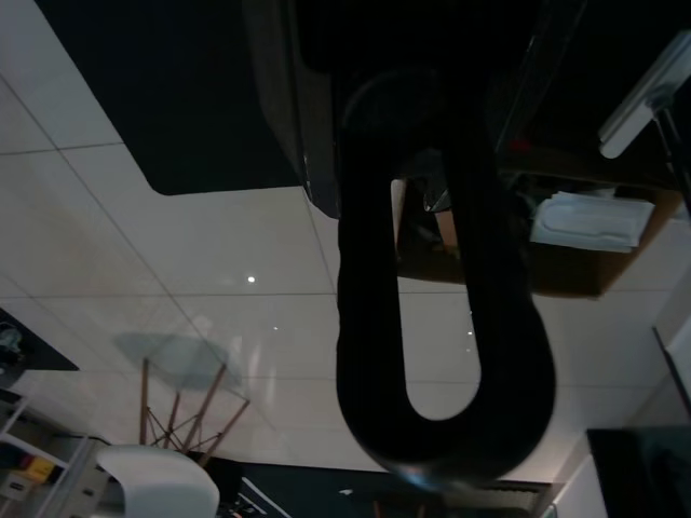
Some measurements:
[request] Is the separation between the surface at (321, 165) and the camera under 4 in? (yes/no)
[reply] Yes.
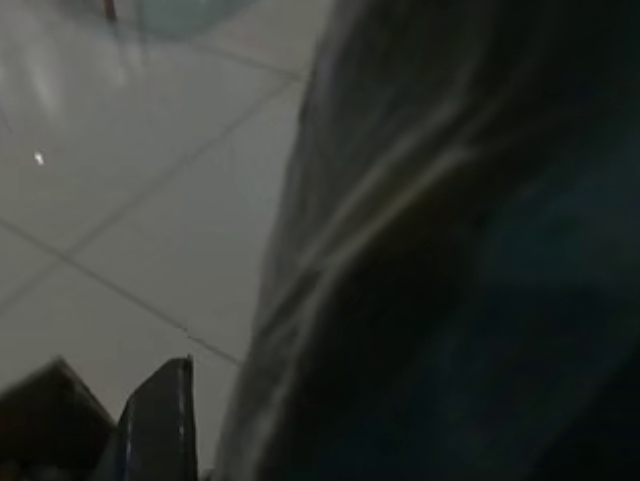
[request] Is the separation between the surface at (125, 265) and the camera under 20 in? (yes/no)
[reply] No.
